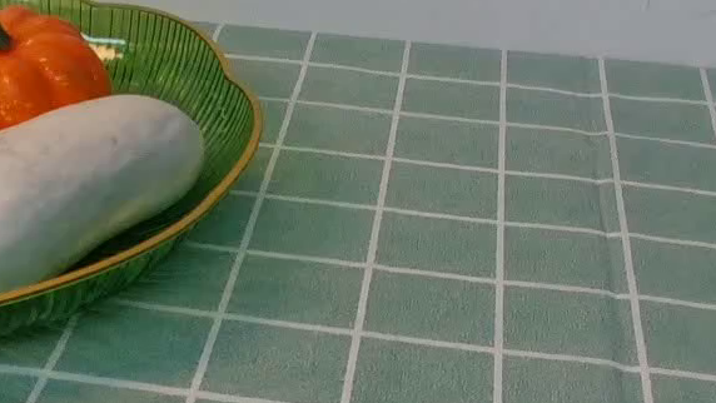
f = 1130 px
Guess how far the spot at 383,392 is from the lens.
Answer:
Somewhere near 13.9 in.
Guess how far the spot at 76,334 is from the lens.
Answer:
Somewhere near 14.4 in.
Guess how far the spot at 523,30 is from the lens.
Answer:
Somewhere near 22.6 in.
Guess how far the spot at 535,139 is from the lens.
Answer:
Somewhere near 19.6 in.
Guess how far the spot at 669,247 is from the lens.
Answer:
Somewhere near 17.1 in.
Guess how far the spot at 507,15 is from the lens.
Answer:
Somewhere near 22.5 in.
